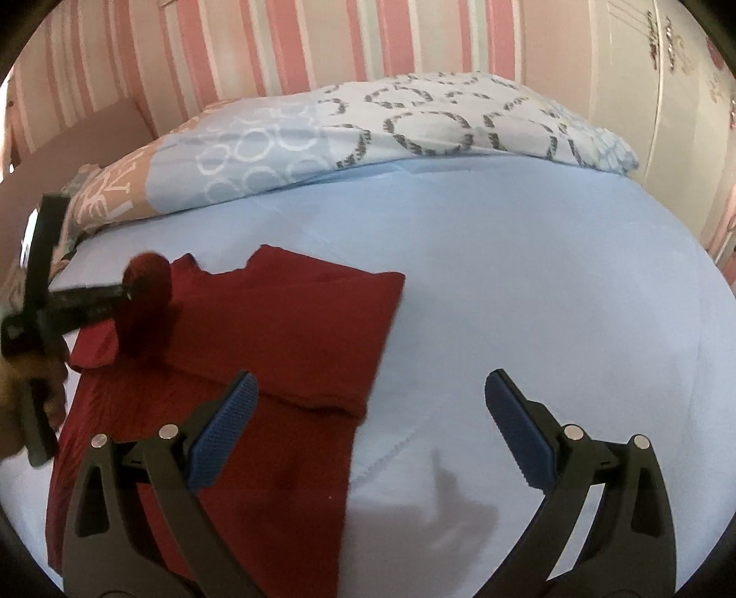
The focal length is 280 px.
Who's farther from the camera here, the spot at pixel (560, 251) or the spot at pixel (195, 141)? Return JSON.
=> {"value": "spot at pixel (195, 141)"}
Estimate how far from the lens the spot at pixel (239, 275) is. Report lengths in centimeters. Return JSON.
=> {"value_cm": 34.1}
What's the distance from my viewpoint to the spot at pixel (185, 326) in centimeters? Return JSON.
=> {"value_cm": 28.5}
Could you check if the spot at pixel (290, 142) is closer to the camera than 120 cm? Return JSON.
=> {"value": true}
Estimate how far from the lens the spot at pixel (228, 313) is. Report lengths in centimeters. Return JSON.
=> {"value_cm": 29.5}
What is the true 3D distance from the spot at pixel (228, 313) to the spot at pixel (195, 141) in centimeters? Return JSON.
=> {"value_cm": 51.5}
